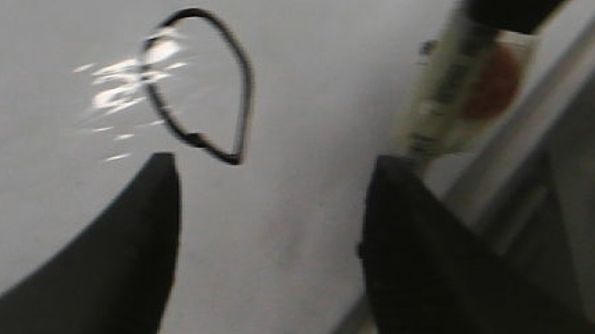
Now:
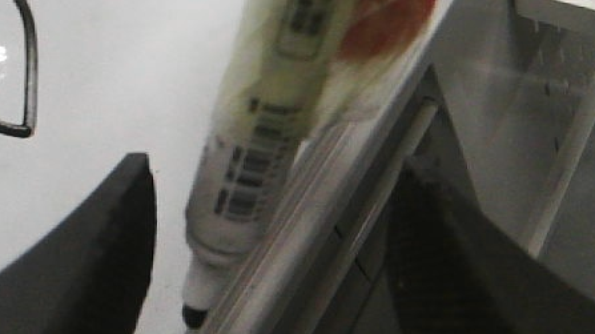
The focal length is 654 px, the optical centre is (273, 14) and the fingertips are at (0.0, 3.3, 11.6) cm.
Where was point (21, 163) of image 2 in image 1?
[231, 182]
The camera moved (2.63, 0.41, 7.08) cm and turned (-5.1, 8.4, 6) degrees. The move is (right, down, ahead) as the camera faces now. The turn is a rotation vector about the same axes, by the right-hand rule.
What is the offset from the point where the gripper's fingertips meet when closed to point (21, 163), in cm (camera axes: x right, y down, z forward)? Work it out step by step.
In image 1: (231, 182)
Lens distortion: small
Corrected for the turn = (231, 182) rotated by (5.1, -8.4, -6) degrees = (150, 132)
Disparity in x = 150 - 21 = 129 px
Pixels from centre = 150 - 273 = -123 px
Depth = (focal length * move right - pixels from centre * move ahead) / disparity = (654 * 2.63 - (-123) * 7.08) / 129 = (1720.02 - (-870.84)) / 129 = 2590.86 / 129 = 20.1 cm
Right of the camera = (x - centre x) * depth / focal length = (21 - 273) * 20.1 / 654 = -7.7 cm
Down from the camera = (y - centre y) * depth / focal length = (163 - 14) * 20.1 / 654 = 4.6 cm
Offset = (right, down, depth) - fingertips = (-7.7, 4.6, 20.1) - (0.0, 3.3, 11.6) = (-7.7, 1.3, 8.5) cm
Would the fingertips close on that exact spot? no
